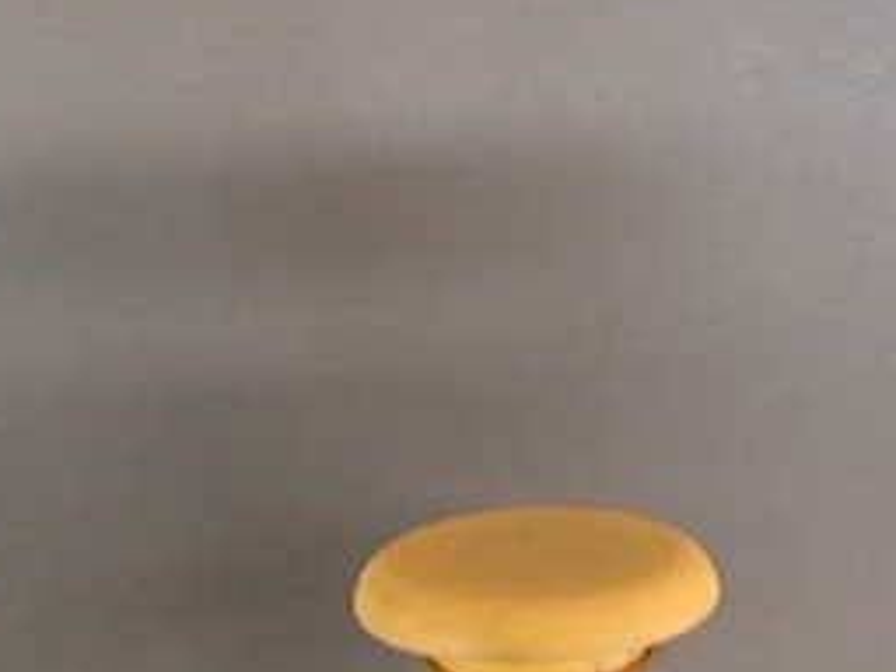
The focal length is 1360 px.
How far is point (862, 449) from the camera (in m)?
0.332
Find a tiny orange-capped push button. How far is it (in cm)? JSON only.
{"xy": [526, 603], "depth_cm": 13.7}
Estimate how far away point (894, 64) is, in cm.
31.2
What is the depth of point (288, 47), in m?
0.314
